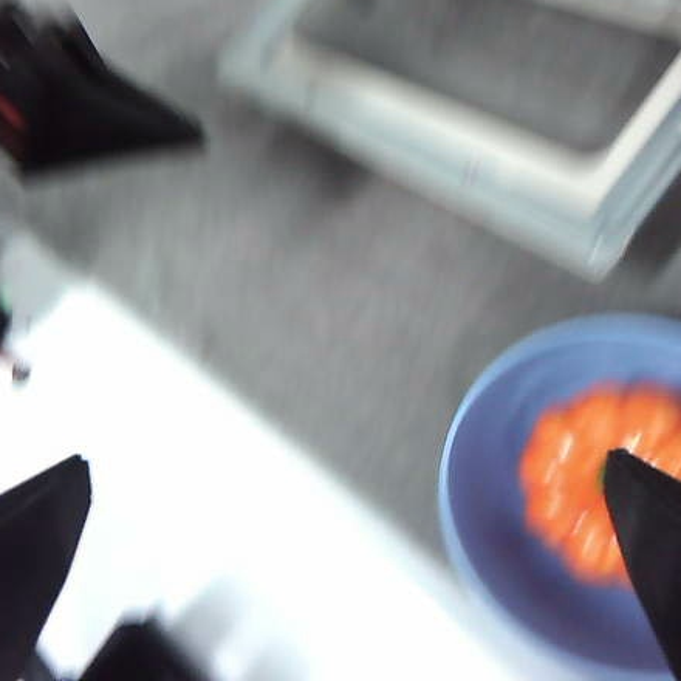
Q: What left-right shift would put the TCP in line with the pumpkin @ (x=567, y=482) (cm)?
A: right 8.5 cm
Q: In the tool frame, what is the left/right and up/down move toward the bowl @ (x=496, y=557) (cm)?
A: right 6.2 cm / down 13.1 cm
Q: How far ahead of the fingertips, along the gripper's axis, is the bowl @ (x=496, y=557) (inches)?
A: 5.1 in
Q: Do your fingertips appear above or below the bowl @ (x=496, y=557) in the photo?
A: above
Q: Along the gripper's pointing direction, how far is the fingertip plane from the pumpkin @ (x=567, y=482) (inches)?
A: 4.9 in
